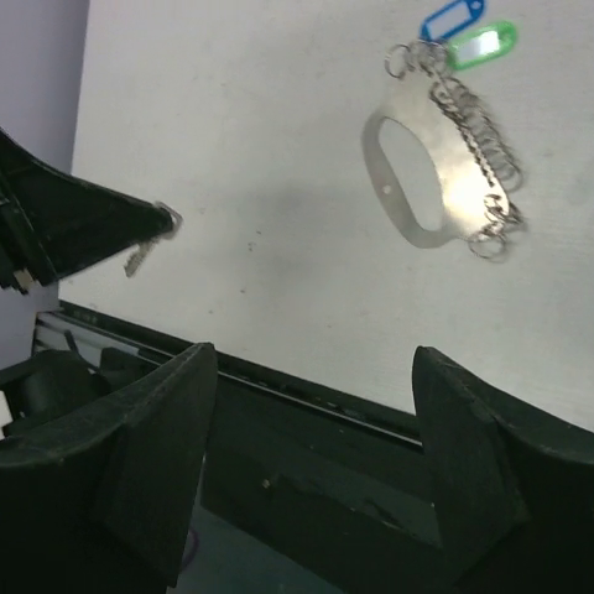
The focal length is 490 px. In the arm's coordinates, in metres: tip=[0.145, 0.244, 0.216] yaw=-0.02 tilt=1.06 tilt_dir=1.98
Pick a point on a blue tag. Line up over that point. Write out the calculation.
Blue tag: pixel (451, 24)
Spot straight below the gripper: (515, 336)
Offset right in the image ~ -0.040 m
Offset up in the image ~ 0.228 m
Image right, in the arm's axes = (cos(yaw), sin(yaw)) = (cos(-0.02), sin(-0.02)) = (1.000, -0.020)
Image up, in the arm's axes = (-sin(yaw), cos(yaw)) = (0.020, 1.000)
Move = offset right * image right + offset up * image up = -0.040 * (1.000, -0.020) + 0.228 * (0.020, 1.000) = (-0.035, 0.229) m
Goal = tip + move = (0.145, 0.244) + (-0.035, 0.229) = (0.110, 0.473) m
Length of the move = sqrt((-0.035)**2 + 0.229**2) = 0.232 m
Lined up already (within 0.02 m)? 0.232 >= 0.02, so no
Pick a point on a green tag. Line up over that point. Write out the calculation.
Green tag: pixel (486, 43)
Spot straight below the gripper: (515, 336)
Offset right in the image ~ -0.014 m
Offset up in the image ~ 0.205 m
Image right, in the arm's axes = (cos(yaw), sin(yaw)) = (cos(-0.02), sin(-0.02)) = (1.000, -0.020)
Image up, in the arm's axes = (-sin(yaw), cos(yaw)) = (0.020, 1.000)
Move = offset right * image right + offset up * image up = -0.014 * (1.000, -0.020) + 0.205 * (0.020, 1.000) = (-0.010, 0.205) m
Goal = tip + move = (0.145, 0.244) + (-0.010, 0.205) = (0.135, 0.449) m
Length of the move = sqrt((-0.010)**2 + 0.205**2) = 0.205 m
Lined up already (within 0.02 m)? 0.205 >= 0.02, so no
